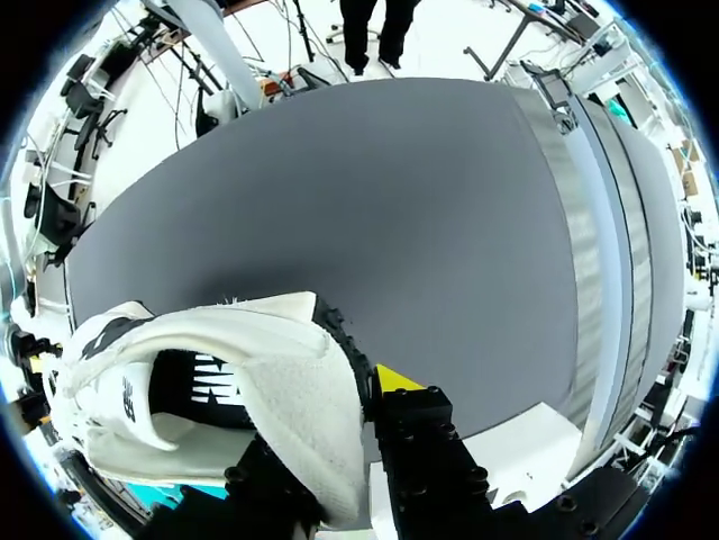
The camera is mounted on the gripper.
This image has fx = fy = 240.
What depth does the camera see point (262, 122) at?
13 inches
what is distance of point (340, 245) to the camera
13 inches
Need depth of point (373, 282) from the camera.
13 inches
